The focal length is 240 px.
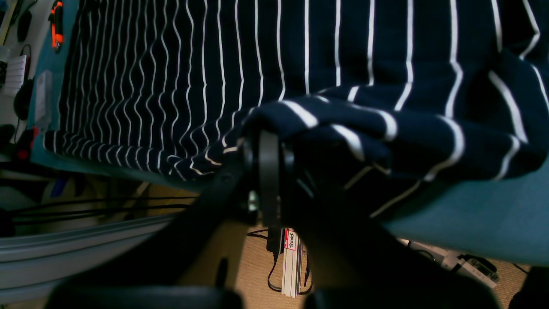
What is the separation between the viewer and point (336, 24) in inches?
7.93

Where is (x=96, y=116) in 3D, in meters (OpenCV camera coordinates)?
(-0.317, -0.069, 0.414)

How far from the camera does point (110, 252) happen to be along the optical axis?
12.68 inches

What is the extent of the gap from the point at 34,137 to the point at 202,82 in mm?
541

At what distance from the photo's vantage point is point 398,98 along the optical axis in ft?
0.549

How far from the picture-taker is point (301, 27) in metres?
0.215

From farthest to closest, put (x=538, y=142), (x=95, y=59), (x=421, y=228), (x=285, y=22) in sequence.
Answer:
(x=95, y=59), (x=285, y=22), (x=421, y=228), (x=538, y=142)

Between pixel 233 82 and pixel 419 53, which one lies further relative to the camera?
pixel 233 82

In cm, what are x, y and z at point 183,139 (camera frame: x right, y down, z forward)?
(-10.9, -1.8, 27.9)

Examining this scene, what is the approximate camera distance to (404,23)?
181 millimetres

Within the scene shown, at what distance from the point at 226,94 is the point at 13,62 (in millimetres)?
839

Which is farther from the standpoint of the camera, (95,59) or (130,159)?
(95,59)

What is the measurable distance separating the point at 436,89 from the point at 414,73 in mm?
23

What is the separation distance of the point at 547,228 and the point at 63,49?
804 mm

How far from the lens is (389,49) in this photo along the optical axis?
0.184 m

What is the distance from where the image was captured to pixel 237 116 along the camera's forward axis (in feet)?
0.803

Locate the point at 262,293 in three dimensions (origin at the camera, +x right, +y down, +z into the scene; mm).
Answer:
(-61, 655, 1109)

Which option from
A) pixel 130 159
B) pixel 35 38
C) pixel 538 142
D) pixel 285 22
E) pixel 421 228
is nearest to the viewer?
pixel 538 142

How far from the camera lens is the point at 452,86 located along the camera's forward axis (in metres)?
0.157

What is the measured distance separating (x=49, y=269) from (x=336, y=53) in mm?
396

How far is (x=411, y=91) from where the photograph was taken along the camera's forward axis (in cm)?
16.6

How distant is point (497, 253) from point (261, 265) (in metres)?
1.099

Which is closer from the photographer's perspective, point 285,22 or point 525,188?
point 525,188
